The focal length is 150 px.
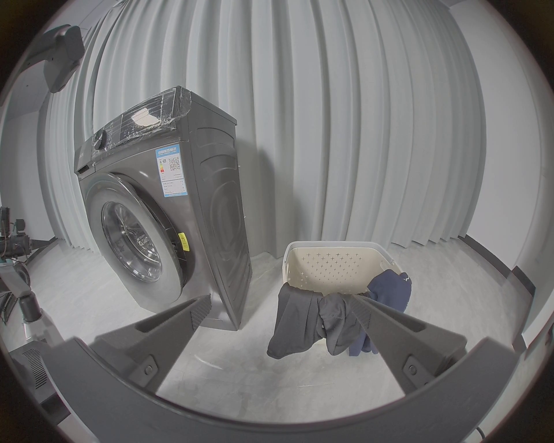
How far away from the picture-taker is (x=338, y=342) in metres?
0.341

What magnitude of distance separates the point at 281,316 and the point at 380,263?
0.412 m

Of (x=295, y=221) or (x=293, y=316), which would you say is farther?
(x=295, y=221)

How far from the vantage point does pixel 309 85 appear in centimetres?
58.6

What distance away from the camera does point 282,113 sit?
64.9 cm

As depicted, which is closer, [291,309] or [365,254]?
[291,309]

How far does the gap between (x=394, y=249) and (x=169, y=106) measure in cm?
147.4

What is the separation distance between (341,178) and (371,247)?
0.424 meters

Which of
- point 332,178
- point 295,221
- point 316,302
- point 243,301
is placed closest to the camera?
point 316,302

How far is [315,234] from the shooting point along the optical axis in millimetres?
899

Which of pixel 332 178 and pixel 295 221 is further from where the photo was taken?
pixel 295 221

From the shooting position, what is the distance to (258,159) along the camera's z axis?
2.565ft

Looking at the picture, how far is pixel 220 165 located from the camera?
17.29 inches

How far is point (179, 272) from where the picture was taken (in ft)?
1.078

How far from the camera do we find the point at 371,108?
24.75 inches

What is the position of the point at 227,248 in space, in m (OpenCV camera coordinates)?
(-0.172, 0.093, 0.499)

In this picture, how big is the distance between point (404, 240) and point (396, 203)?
0.383m

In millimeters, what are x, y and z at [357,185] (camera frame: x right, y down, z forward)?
(486, -223, 843)

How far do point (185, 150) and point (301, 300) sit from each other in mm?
422

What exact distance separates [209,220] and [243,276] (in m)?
0.390

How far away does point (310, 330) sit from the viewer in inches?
13.74

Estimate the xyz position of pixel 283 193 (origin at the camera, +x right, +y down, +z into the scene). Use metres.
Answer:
(0.031, -0.155, 0.816)

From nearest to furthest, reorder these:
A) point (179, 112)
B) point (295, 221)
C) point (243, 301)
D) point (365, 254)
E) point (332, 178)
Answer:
1. point (179, 112)
2. point (365, 254)
3. point (243, 301)
4. point (332, 178)
5. point (295, 221)
